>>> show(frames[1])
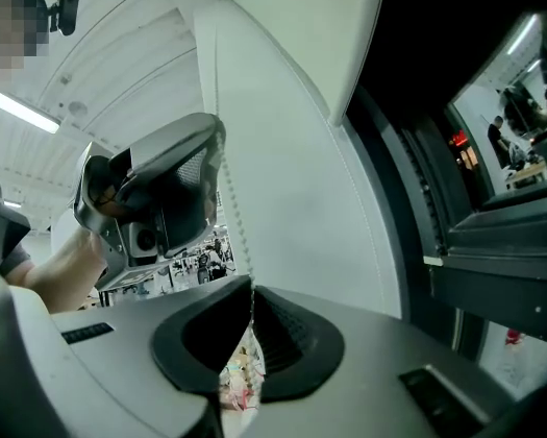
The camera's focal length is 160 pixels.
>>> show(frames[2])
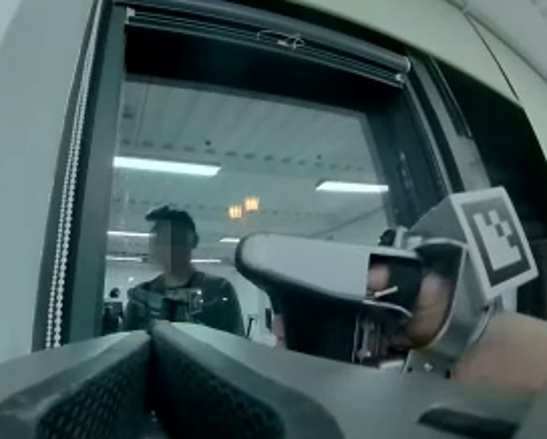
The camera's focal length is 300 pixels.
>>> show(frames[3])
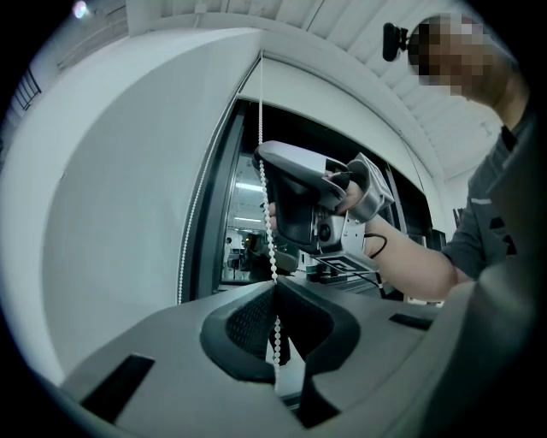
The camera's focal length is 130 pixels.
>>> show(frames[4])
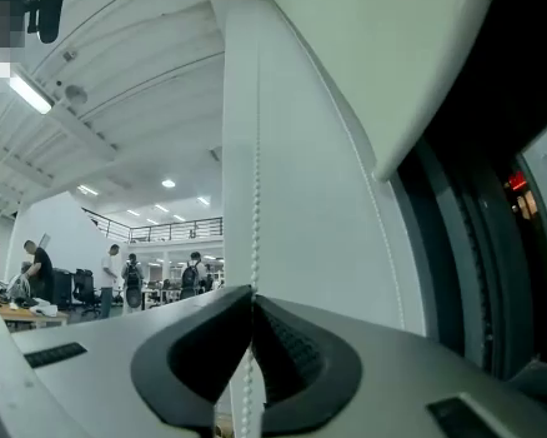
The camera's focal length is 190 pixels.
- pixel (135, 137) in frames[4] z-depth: 66.3 inches
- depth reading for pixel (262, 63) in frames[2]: 26.4 inches
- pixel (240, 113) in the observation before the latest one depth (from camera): 16.2 inches
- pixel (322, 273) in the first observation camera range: 8.7 inches
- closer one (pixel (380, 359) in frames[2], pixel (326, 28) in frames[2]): pixel (380, 359) in frames[2]
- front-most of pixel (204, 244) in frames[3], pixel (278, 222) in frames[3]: pixel (278, 222) in frames[3]
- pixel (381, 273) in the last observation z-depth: 8.4 inches
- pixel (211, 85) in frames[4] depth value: 53.1 inches
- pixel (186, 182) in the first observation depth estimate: 4.7 inches
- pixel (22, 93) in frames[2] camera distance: 6.1 inches
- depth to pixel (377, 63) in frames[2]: 32.1 inches
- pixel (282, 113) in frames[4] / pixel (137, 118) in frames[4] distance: 78.7 inches
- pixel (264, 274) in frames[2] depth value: 7.4 inches
